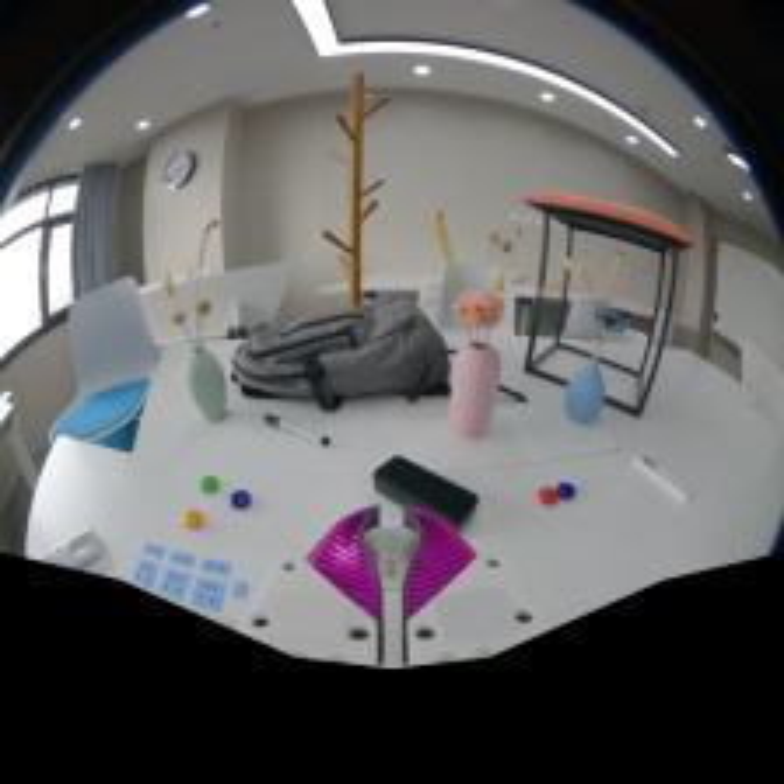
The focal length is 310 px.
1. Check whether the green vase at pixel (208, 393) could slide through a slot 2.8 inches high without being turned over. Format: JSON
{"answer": false}
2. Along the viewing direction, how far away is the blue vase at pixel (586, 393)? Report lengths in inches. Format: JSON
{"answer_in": 20}
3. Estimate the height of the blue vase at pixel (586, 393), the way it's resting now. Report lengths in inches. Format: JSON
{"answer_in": 4}
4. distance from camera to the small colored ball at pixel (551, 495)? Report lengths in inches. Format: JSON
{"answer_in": 14}
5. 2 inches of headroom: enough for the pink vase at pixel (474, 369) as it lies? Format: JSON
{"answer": false}
